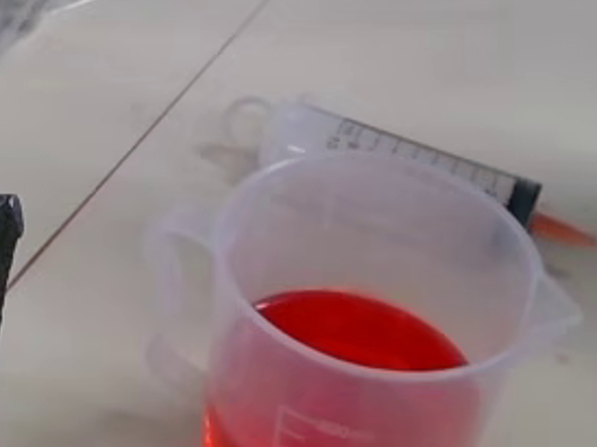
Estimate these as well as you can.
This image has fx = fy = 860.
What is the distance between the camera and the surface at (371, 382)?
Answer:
8.9 in
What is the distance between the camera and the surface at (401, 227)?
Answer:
11.4 in
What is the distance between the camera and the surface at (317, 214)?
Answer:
11.4 in
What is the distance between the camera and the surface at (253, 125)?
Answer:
17.5 in
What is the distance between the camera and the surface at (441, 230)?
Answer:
11.2 in
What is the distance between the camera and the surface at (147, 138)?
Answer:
16.7 in
